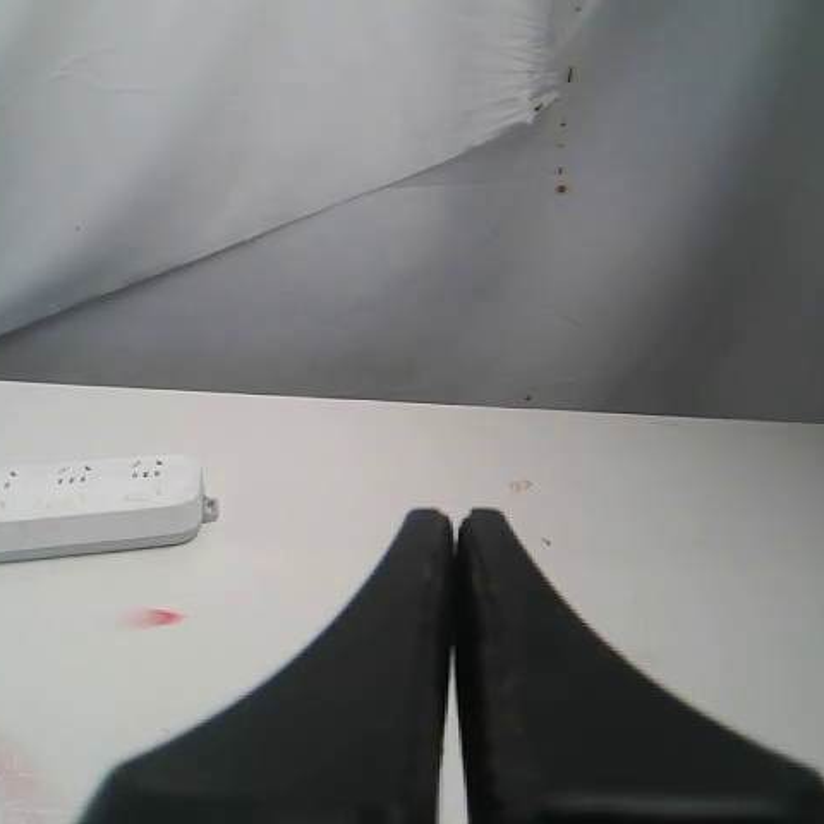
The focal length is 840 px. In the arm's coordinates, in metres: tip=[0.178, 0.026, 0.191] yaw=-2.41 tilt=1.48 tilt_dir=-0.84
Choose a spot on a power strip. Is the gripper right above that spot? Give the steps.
Power strip: pixel (40, 510)
Where the gripper would land: below the image
Error right in the image ≈ -0.225 m
Error up in the image ≈ 0.319 m
Image right, in the arm's axes = (cos(yaw), sin(yaw)) = (cos(-2.41), sin(-2.41)) = (-0.744, -0.668)
Image up, in the arm's axes = (-sin(yaw), cos(yaw)) = (0.668, -0.744)
Move = error right · image right + error up · image up = -0.225 · (-0.744, -0.668) + 0.319 · (0.668, -0.744) = (0.380, -0.087) m
Target = tip + move = (0.178, 0.026) + (0.380, -0.087) = (0.558, -0.061) m
Distance to move = √(0.380² + (-0.087)²) = 0.390 m
Lined up (within 0.02 m)? 0.390 ≥ 0.02, so no
